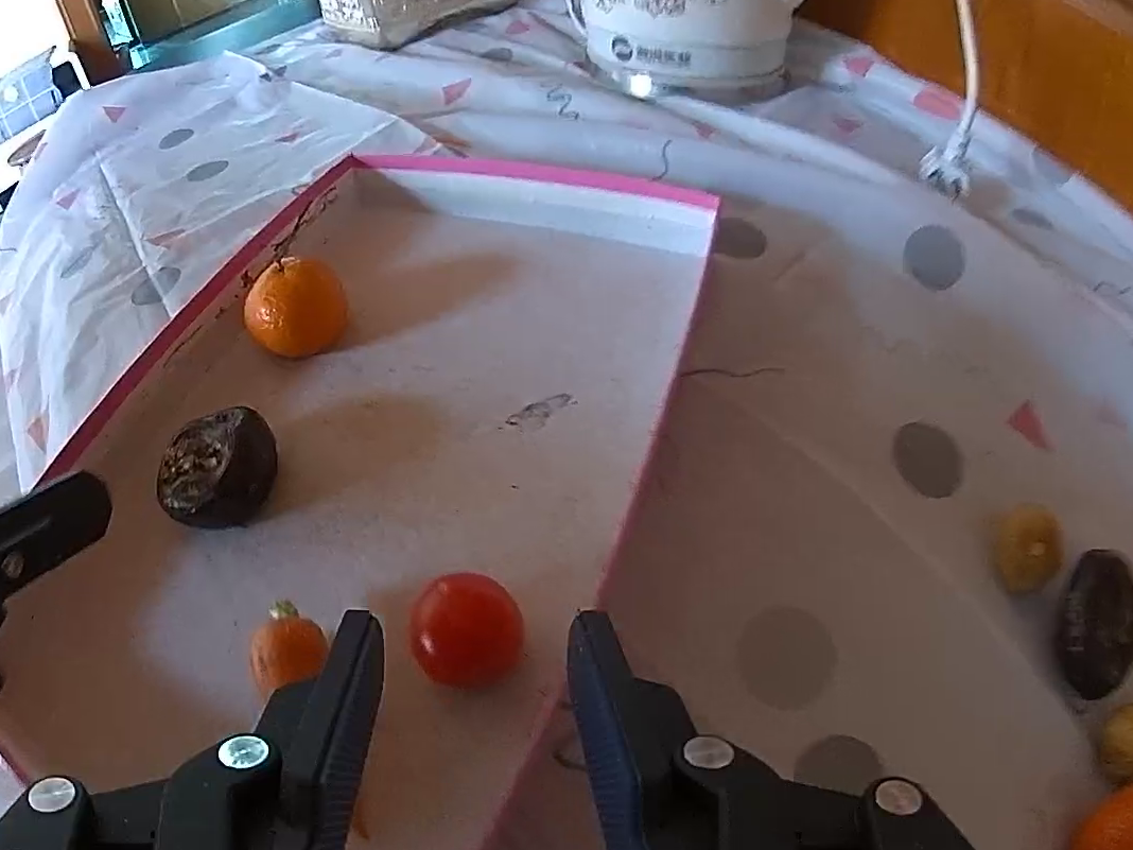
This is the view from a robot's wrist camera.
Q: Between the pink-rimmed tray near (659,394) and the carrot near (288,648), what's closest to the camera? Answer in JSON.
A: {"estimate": "carrot"}
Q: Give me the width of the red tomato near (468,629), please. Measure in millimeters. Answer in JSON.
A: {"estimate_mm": 29}
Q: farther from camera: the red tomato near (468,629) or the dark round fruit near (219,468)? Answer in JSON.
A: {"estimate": "dark round fruit"}
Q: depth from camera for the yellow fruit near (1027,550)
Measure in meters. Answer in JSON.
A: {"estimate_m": 0.151}
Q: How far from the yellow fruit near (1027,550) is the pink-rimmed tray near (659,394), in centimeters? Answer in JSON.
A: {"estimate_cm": 14.2}
